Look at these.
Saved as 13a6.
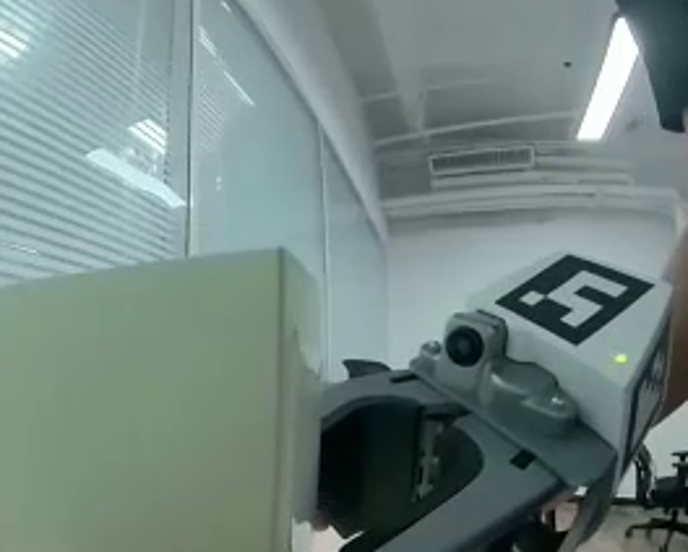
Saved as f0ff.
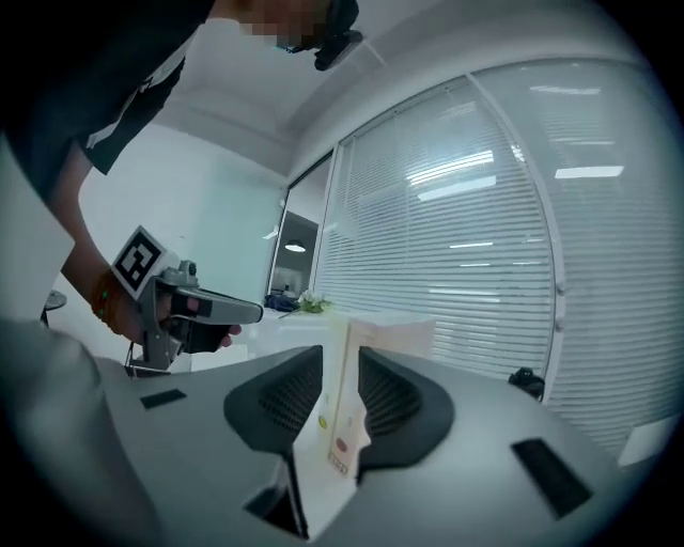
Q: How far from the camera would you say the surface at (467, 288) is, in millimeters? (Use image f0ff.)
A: 436 mm
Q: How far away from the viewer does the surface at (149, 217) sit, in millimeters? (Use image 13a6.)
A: 736 mm
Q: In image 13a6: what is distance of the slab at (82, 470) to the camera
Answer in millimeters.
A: 65 mm
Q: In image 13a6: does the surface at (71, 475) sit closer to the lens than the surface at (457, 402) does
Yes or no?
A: yes
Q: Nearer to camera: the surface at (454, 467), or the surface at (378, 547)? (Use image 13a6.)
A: the surface at (378, 547)
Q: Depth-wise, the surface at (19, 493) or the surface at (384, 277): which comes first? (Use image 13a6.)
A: the surface at (19, 493)
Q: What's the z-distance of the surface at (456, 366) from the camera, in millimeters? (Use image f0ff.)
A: 395 mm
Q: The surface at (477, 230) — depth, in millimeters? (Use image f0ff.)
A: 440 mm
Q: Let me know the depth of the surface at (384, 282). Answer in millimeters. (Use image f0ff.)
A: 673 mm
